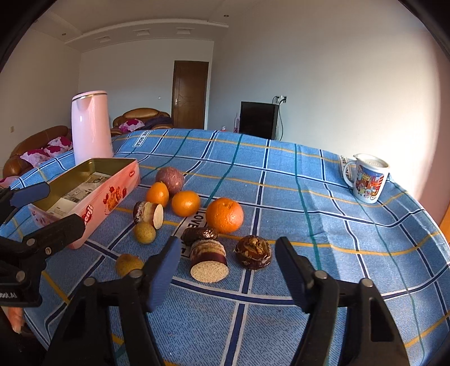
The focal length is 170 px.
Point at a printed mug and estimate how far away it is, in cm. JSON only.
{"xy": [368, 180], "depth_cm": 28.7}
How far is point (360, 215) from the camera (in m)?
0.258
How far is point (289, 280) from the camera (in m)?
0.082
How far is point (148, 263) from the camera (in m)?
0.080
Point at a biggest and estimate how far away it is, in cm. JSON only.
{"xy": [224, 215], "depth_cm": 19.5}
